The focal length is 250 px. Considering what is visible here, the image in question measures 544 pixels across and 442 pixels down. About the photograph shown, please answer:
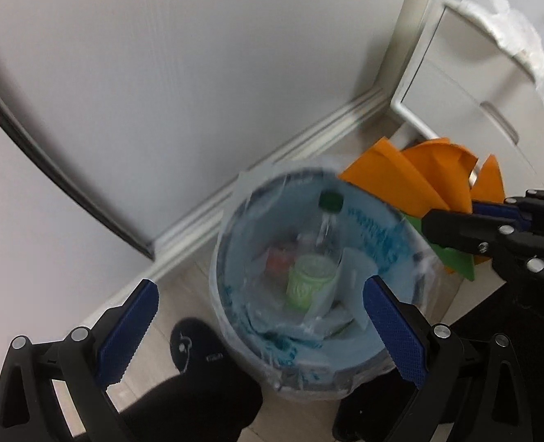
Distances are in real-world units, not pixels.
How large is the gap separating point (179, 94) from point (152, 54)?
7.4 centimetres

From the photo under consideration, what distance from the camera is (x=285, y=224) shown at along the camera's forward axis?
36.2 centimetres

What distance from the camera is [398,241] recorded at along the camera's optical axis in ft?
0.922

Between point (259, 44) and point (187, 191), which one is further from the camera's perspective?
point (187, 191)

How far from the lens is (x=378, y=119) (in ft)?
2.357

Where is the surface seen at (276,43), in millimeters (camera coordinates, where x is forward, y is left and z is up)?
(314, -10, 268)

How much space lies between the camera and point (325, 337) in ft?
0.993

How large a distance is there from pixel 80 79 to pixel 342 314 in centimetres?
45.6

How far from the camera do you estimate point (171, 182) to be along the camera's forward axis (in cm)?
40.2

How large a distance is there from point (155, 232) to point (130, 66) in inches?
12.76

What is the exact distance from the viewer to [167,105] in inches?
11.39

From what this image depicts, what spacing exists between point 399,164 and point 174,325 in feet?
1.724

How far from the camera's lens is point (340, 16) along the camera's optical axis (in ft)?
1.087

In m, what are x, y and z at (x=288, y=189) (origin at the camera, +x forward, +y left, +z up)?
(0.290, -0.019, 0.036)

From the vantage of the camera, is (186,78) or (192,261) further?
(192,261)

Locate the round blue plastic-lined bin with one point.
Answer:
[356, 347]

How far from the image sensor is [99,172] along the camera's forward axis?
0.286 metres

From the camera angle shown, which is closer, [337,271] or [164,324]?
[337,271]

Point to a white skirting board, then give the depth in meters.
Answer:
[321, 133], 0.589 meters
